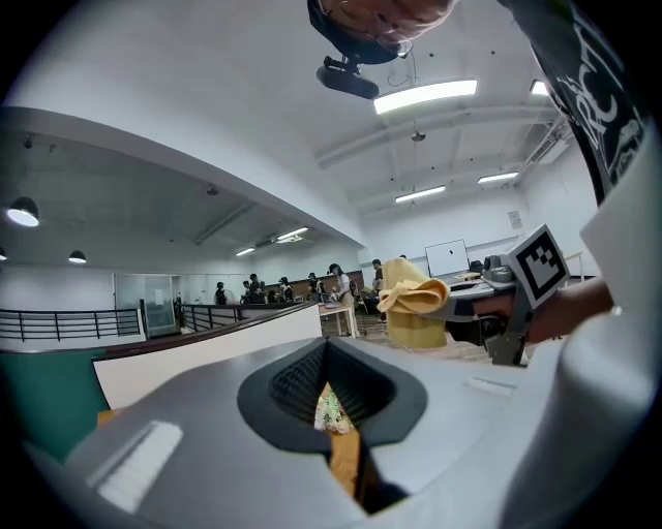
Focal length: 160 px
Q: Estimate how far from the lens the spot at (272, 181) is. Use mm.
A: Roughly 1489mm.
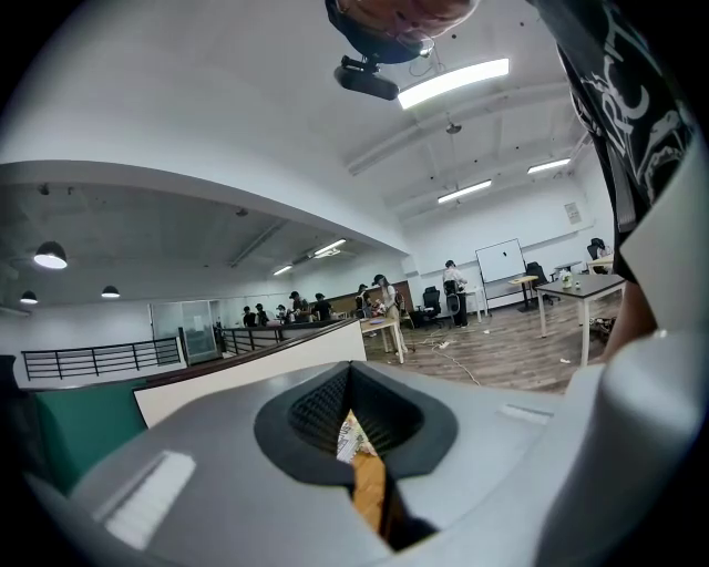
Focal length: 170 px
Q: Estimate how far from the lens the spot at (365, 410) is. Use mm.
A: Roughly 82mm.
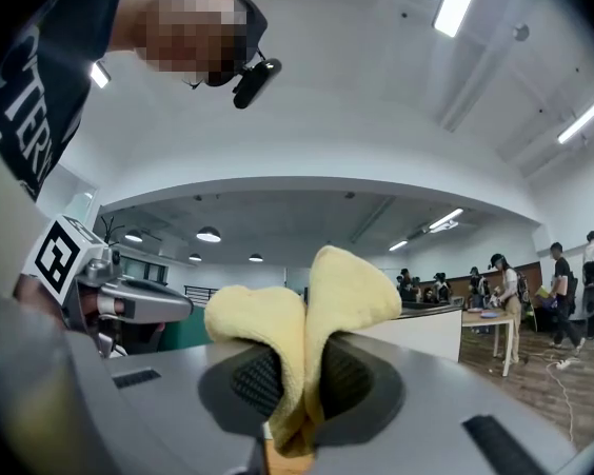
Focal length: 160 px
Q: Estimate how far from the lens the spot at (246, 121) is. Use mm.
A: Roughly 1555mm.
